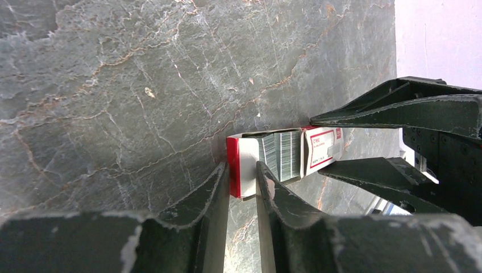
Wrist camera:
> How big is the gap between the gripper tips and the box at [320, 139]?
~8.4 cm.
